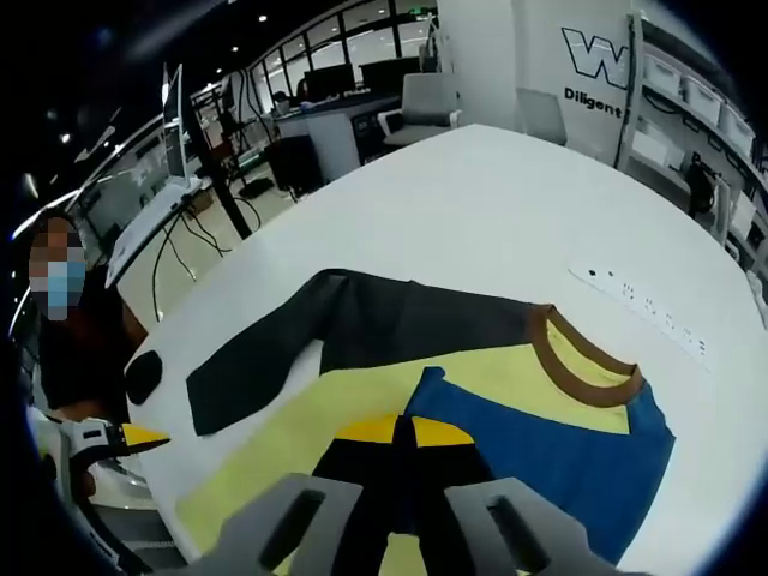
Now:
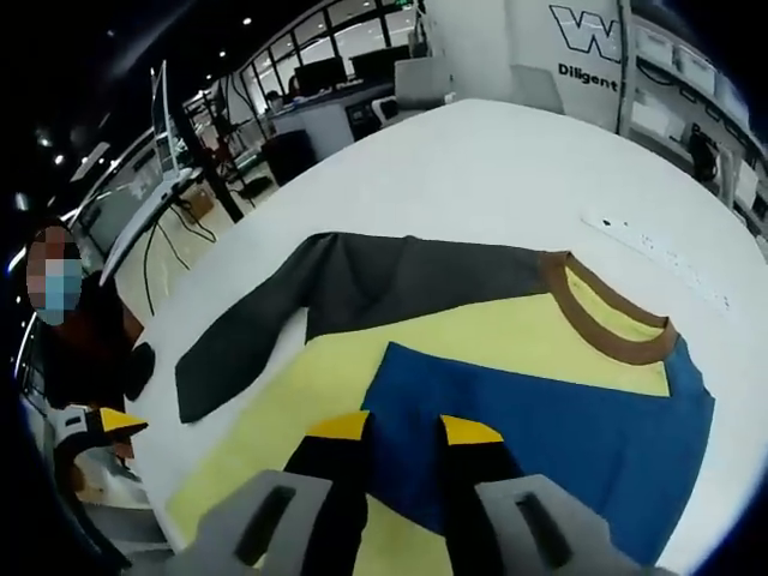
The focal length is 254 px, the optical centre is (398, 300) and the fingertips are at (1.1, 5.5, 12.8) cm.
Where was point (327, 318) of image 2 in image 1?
[339, 354]
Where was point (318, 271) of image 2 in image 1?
[332, 309]
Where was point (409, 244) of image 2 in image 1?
[412, 289]
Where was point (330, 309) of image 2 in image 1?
[342, 345]
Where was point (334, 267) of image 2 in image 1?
[345, 305]
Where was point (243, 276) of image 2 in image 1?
[254, 301]
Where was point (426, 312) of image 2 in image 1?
[424, 356]
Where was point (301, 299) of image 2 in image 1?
[316, 332]
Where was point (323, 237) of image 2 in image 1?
[334, 273]
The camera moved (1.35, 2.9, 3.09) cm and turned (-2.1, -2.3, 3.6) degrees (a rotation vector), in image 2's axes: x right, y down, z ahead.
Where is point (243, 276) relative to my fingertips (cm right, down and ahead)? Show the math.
Match in image 1: (254, 301)
Lens distortion: too large to triangulate
Estimated depth: about 26.0 cm
Right of the camera: about -18.6 cm
Down from the camera: about -2.9 cm
From the fingertips = (right, down, depth) - fingertips = (-18.6, -2.9, 26.0) - (1.1, 5.5, 12.8) = (-19.7, -8.4, 13.2) cm
If I closed now, would that point be between the fingertips? no
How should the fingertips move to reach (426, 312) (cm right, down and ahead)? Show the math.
Match in image 1: (424, 356)
Lens distortion: small
Without the rotation = (424, 356) rotated by (2.1, 2.3, -3.6) degrees = (437, 345)
Parallax in y = 345 - 312 = 33 px
Pixels from centre = 345 - 300 = 45 px
Depth = (focal length * move down - pixels from centre * move ahead) / parallax = (254 * 2.9 - 45 * 3.09) / 33 = (736.6 - 139.05) / 33 = 597.55 / 33 = 18.1 cm
Right of the camera = (x - centre x) * depth / focal length = (426 - 398) * 18.1 / 254 = 2.0 cm
Down from the camera = (y - centre y) * depth / focal length = (312 - 300) * 18.1 / 254 = 0.9 cm
From the fingertips = (right, down, depth) - fingertips = (2.0, 0.9, 18.1) - (1.1, 5.5, 12.8) = (0.9, -4.6, 5.3) cm
If I closed now, would that point be between the fingertips? no
